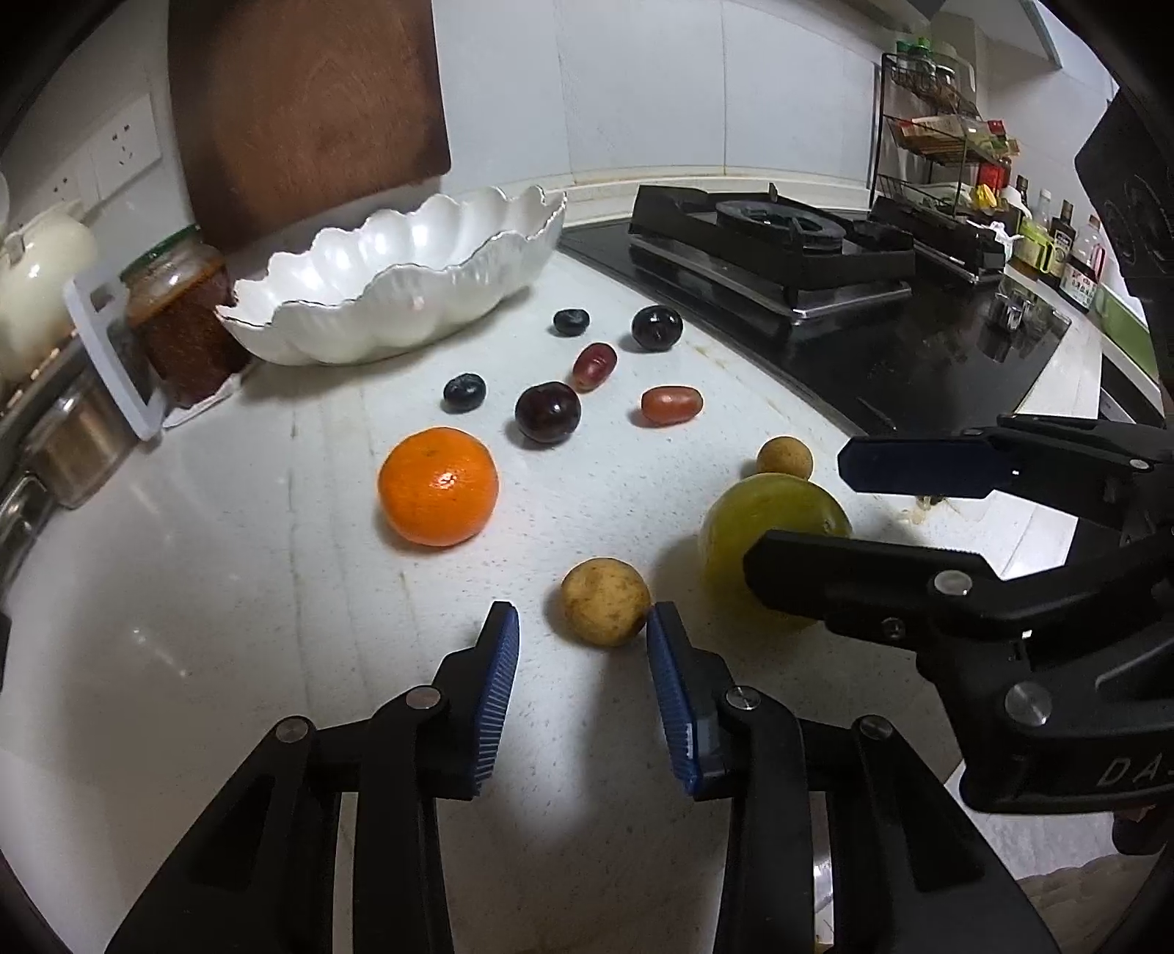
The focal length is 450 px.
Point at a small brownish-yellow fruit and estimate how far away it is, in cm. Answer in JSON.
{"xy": [605, 594], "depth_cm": 12.6}
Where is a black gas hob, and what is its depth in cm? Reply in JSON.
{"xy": [927, 359], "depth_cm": 23.7}
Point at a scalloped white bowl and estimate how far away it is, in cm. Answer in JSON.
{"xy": [381, 289], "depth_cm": 19.6}
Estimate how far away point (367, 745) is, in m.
0.06
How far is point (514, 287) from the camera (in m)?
0.28
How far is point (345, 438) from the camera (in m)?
0.22
